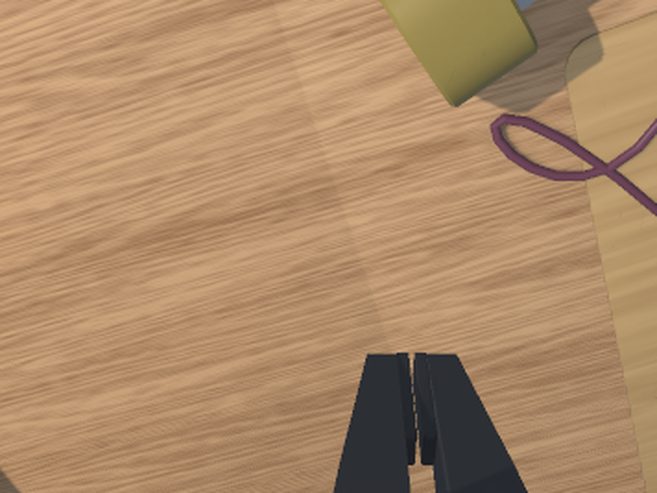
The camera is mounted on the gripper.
<question>Depth reading at the spot at pixel column 187, row 87, in mm?</question>
<answer>224</answer>
<question>what is distance of the spot at pixel column 307, row 117 to the camera
Report lengths in mm.</question>
<answer>230</answer>
<question>Okay, the spot at pixel column 98, row 383 versus the spot at pixel column 502, row 111: which one's closer to the camera?</question>
<answer>spot at pixel column 502, row 111</answer>
<question>What is the distance between the spot at pixel column 307, row 117 and the spot at pixel column 98, row 383, measured point to point, in mm?</question>
<answer>142</answer>
<question>Can you tell how far the spot at pixel column 301, row 34 is from the camera, in mm?</question>
<answer>216</answer>
<question>If you measured straight from the spot at pixel column 301, row 117 to the spot at pixel column 187, row 87 with a ruler, what would you get, in mm?</question>
<answer>37</answer>
<question>what is distance of the spot at pixel column 301, row 117 to the camera
Report lengths in mm.</question>
<answer>230</answer>
